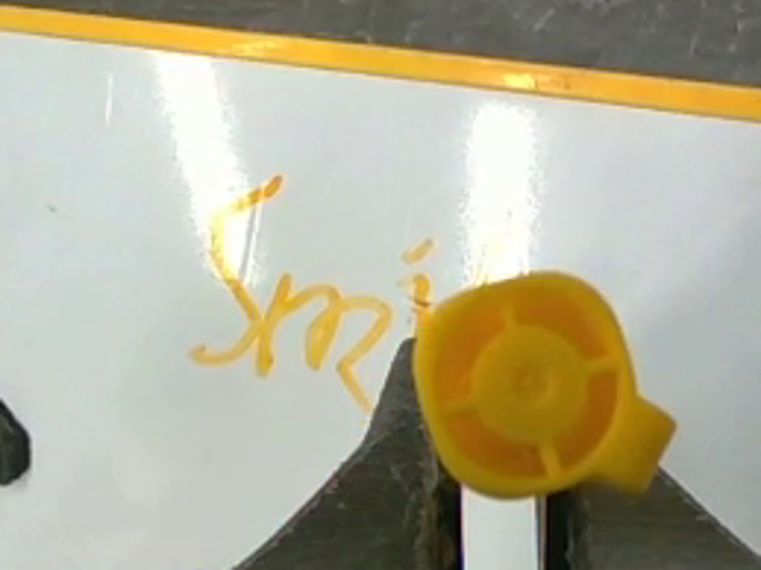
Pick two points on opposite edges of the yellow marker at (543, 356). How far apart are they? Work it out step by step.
Actual size ≈ 1.7 cm
Endpoints: (541, 274), (547, 491)
Size in pixels = √((547 − 541)² + (491 − 274)²) = 217 px
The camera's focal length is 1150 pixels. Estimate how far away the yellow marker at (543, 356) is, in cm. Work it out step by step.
Distance from the camera = focal length × actual size / size in pixels = 1150 × 1.7 / 217 = 9.0 cm
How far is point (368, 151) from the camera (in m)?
0.226
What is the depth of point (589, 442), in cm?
8.9
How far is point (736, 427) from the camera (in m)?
0.205
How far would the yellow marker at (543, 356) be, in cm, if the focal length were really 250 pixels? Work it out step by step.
Distance from the camera = focal length × actual size / size in pixels = 250 × 1.7 / 217 = 2.0 cm
